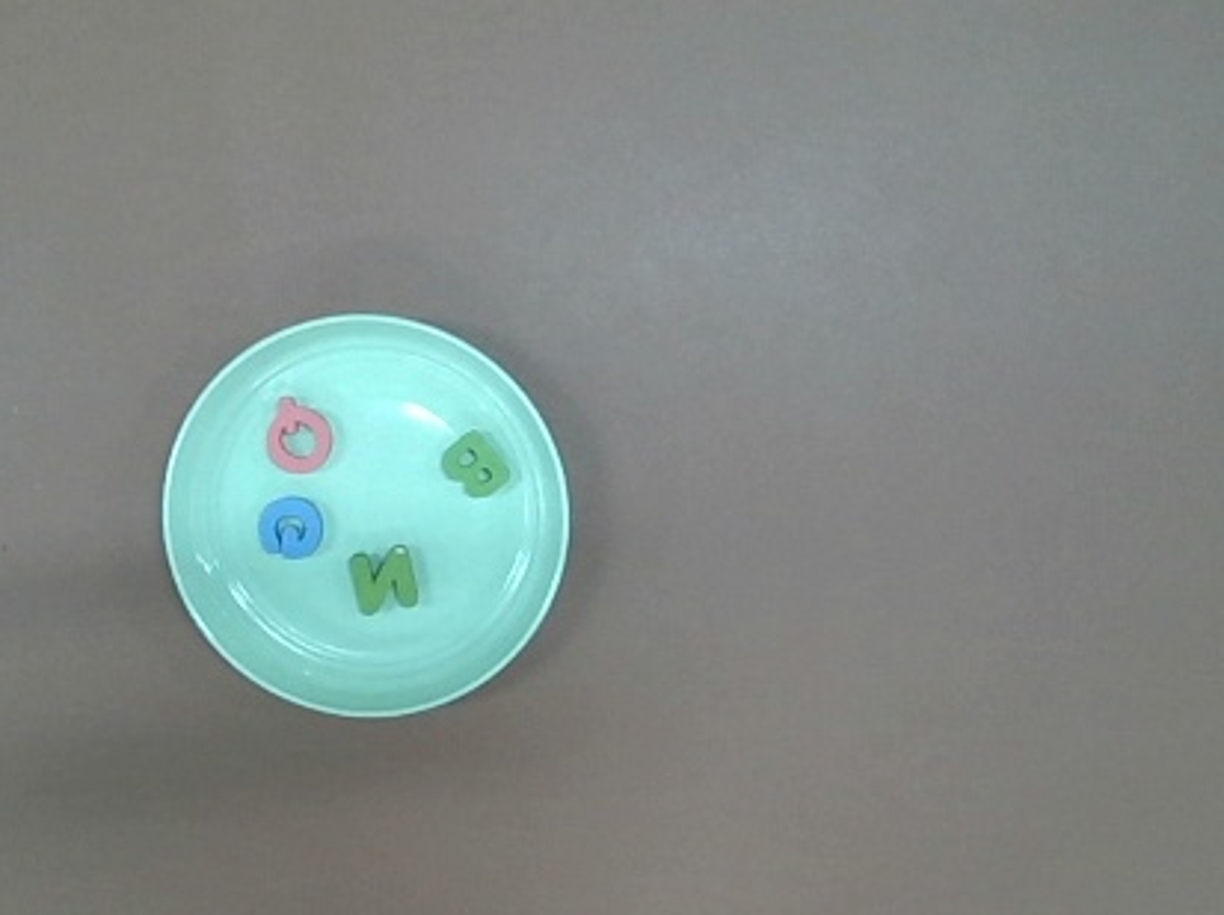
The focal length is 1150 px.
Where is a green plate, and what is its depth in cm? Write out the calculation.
Location: (366, 481)
Opposite edges: (164, 515), (567, 515)
Size in the image = 567 - 164 = 403 px
True size ≈ 19.7 cm
Depth = focal length * true size / size in the image = 1150 * 19.7 / 403 = 56.2 cm
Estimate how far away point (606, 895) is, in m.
0.62
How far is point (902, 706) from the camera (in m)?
0.60
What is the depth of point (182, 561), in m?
0.56
